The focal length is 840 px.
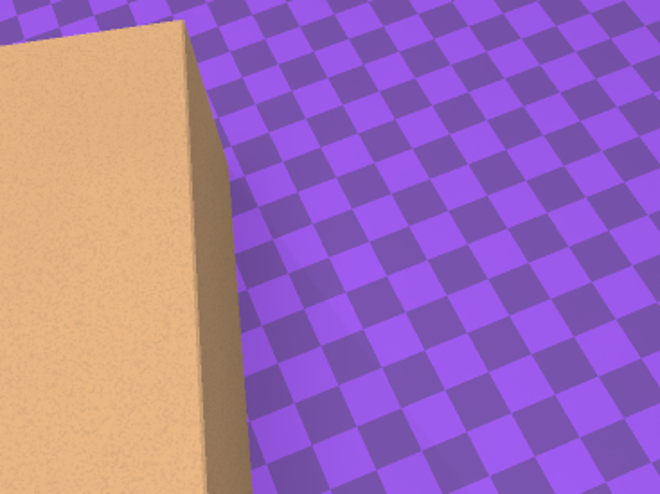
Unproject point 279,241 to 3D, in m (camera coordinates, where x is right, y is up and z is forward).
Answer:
(-0.019, 0.002, 0.325)

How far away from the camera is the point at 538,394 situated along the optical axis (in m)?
0.285

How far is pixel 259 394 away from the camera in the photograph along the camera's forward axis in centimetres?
29.2

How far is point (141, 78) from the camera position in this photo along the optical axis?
266mm

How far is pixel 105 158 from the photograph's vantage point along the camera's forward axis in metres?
0.250

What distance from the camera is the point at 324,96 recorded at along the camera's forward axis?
1.186ft

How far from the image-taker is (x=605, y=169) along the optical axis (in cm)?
33.1

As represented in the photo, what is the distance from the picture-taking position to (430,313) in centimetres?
30.4

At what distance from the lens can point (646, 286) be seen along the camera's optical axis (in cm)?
30.3

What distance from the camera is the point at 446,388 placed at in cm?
28.8

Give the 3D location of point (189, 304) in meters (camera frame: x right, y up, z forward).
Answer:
(-0.037, -0.015, 0.222)
